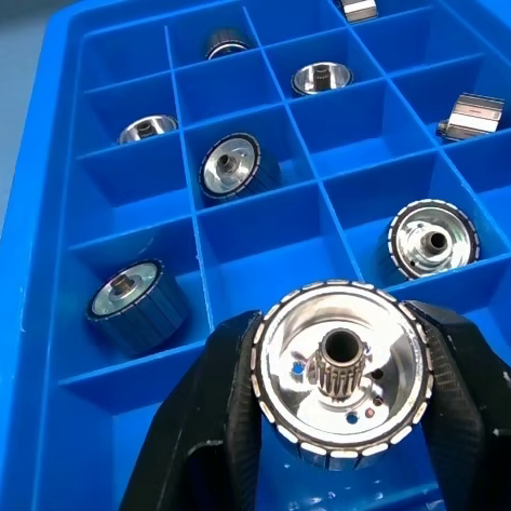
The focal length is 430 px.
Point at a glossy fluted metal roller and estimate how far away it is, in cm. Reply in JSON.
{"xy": [343, 378], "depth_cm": 8.6}
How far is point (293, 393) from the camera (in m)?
0.09
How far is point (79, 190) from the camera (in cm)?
18.3
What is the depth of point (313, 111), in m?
0.21
